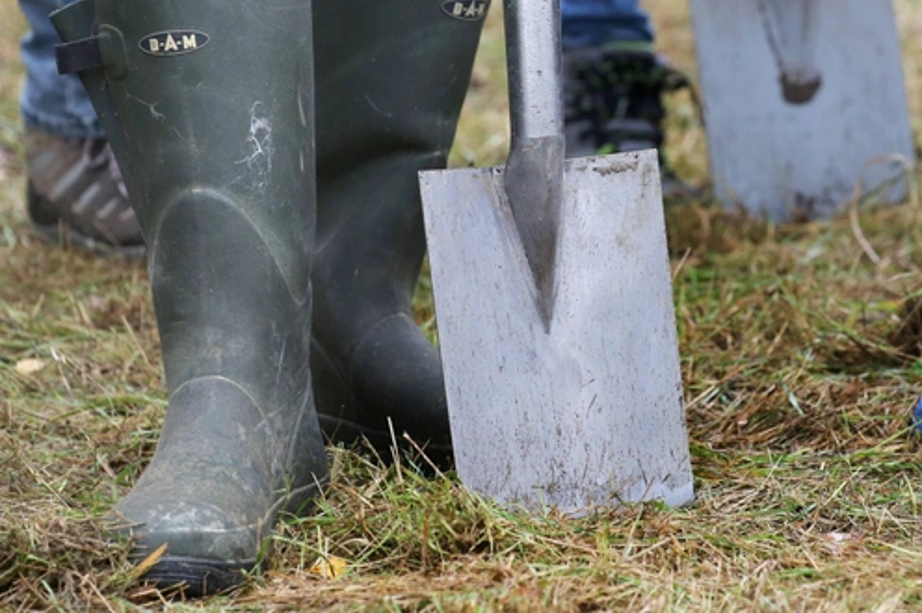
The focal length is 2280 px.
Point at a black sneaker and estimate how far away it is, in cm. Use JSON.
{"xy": [619, 104], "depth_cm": 242.5}
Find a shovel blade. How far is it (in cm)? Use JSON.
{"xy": [569, 366], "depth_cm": 154.2}
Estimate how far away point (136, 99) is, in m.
1.479
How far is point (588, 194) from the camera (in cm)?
156.0
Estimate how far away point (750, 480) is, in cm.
159.5
